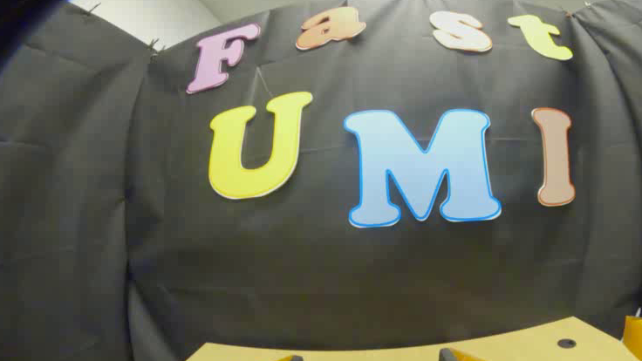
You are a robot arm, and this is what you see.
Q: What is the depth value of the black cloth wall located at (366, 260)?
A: Depth: 27.9 inches.
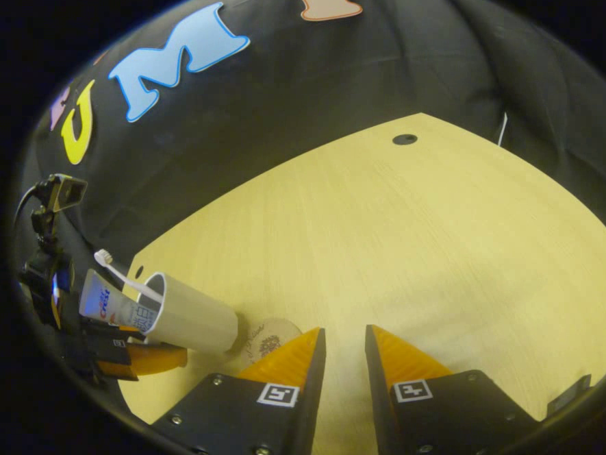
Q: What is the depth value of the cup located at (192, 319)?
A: Depth: 6.7 inches.
